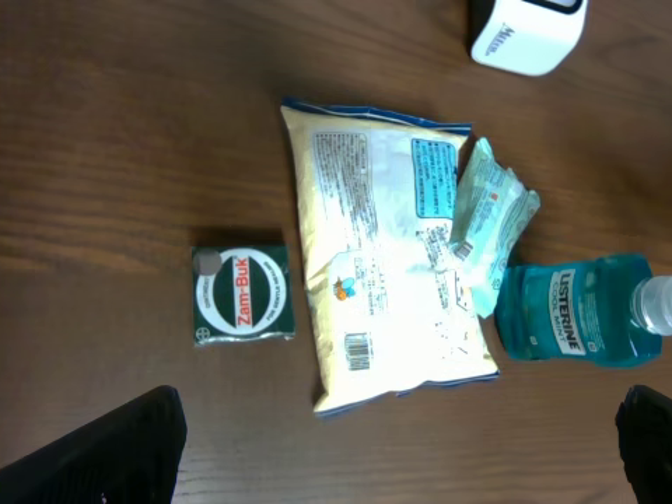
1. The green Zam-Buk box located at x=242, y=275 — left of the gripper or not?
yep
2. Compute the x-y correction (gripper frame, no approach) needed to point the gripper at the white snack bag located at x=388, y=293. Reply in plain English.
The sideways and vertical offset from the gripper's axis to the white snack bag located at x=388, y=293 is 0.6 cm to the left and 8.8 cm down.
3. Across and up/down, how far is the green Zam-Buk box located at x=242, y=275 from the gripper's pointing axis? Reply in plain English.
It's 9.9 cm to the left and 7.0 cm down in the gripper's frame.
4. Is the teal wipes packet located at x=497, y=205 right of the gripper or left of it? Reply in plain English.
Hmm, right.
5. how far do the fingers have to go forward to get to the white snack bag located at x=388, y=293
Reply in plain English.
19.4 cm in the pointing direction.
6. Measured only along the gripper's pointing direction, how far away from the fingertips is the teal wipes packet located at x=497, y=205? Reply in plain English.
Something like 27.0 cm.
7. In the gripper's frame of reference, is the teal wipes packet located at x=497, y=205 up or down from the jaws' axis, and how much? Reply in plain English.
The TCP, moving up or down in the end effector's frame to center on the teal wipes packet located at x=497, y=205, needs to go 5.3 cm down.
